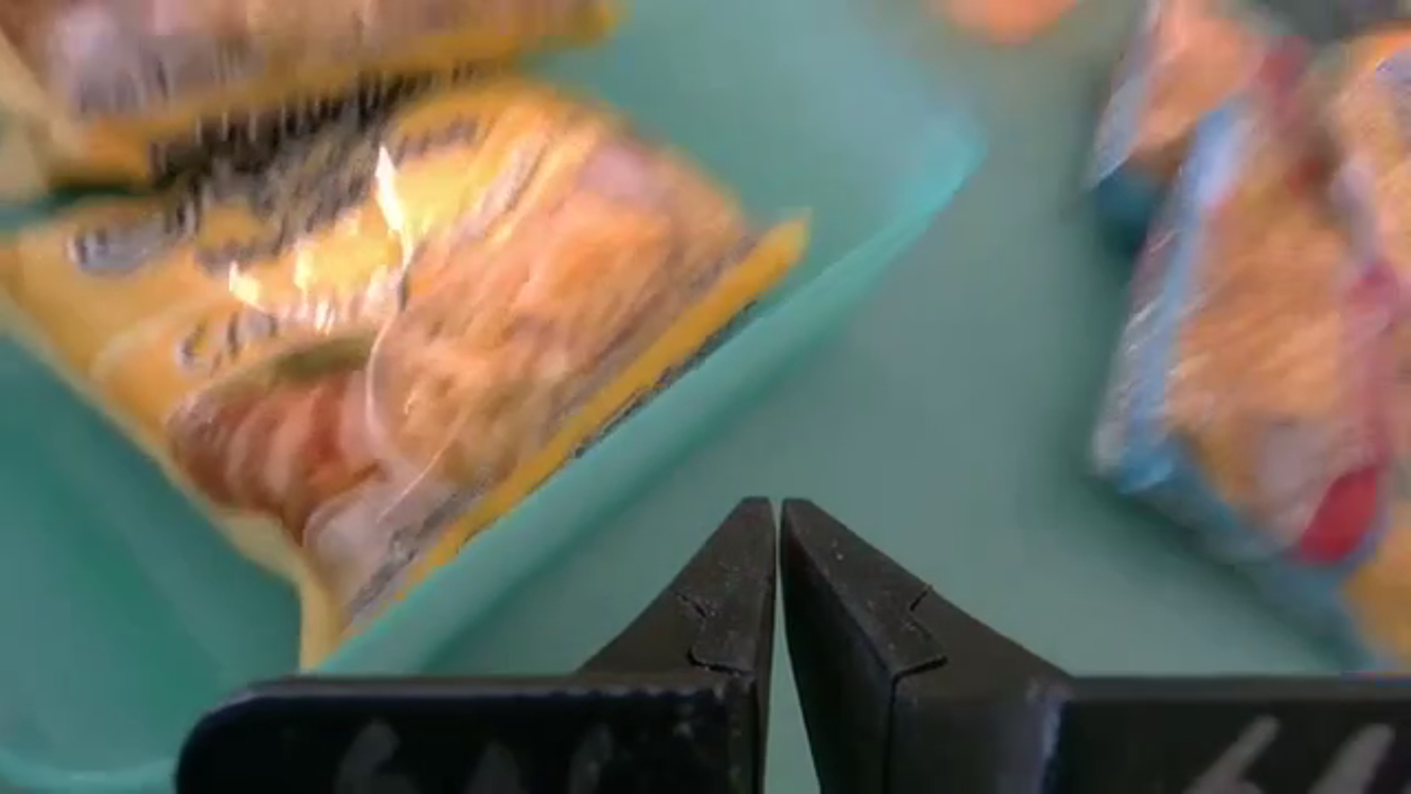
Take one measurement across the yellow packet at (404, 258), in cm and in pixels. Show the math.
Real size ~ 12.4 cm
Edge pixels: (157, 458), (591, 108)
Size in the image = sqrt((591 - 157)**2 + (458 - 108)**2) = 558 px
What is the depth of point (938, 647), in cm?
6.2
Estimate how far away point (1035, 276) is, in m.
0.24
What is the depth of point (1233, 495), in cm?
17.3
